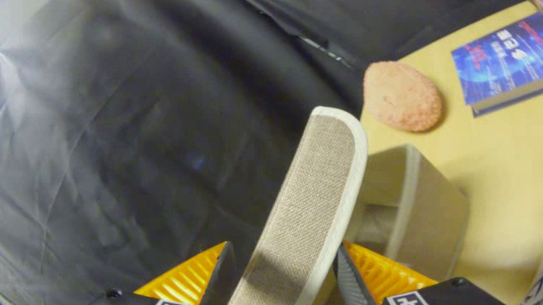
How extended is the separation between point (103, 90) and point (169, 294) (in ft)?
2.25

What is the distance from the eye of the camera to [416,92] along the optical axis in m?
0.32

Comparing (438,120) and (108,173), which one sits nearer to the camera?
(438,120)

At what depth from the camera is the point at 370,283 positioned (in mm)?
84

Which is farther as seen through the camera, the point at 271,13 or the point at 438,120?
the point at 271,13

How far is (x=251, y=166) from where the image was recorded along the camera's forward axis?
2.106 ft

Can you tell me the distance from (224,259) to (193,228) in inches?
19.68

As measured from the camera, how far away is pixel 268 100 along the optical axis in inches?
27.07

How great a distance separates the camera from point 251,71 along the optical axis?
0.68m

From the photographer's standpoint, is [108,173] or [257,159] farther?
[257,159]

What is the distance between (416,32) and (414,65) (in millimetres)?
164

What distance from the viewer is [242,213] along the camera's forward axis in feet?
2.02

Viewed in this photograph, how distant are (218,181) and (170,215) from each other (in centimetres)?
16.4

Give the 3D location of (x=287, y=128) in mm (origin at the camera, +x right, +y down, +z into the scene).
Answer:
(45, -82, 694)

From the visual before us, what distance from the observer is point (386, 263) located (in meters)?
0.10

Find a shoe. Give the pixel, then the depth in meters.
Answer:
(298, 228), 0.129 meters

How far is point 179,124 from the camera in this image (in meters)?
0.59

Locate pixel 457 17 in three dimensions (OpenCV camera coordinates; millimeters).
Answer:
(496, -424, 382)
